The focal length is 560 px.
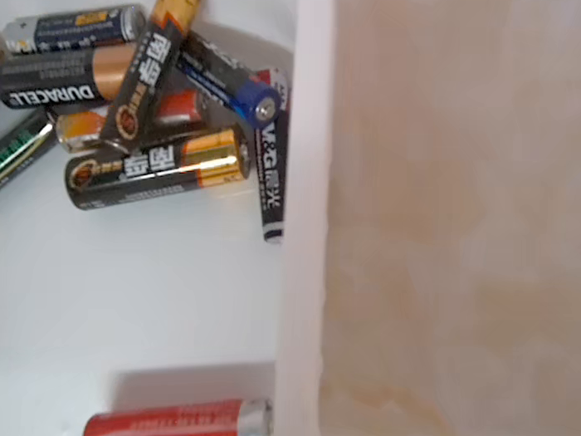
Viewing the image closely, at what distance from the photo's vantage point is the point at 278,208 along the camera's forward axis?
0.472 feet

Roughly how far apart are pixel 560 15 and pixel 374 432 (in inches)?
4.37

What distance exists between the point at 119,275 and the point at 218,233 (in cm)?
3.1

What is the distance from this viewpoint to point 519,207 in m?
0.143

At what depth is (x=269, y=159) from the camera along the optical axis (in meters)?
0.146

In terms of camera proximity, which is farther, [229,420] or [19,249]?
[19,249]

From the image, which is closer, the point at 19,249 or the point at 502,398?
the point at 502,398

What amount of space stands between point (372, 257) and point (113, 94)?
82 millimetres

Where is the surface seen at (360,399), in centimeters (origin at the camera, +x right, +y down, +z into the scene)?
(1.8, 4.4, 14.2)

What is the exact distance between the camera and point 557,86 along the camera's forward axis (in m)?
0.146

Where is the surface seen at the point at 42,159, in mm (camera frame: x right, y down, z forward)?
(-75, -16, 168)

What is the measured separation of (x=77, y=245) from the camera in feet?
0.528

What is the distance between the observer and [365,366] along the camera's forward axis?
14.4cm

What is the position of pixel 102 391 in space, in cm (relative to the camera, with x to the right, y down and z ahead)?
(-5.2, 4.5, 15.1)

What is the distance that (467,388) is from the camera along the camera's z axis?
0.451 ft

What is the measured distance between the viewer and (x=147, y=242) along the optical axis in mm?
157

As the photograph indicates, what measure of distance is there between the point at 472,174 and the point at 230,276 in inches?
2.69

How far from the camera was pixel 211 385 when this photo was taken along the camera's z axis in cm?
14.6

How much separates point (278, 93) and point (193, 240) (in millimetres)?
43
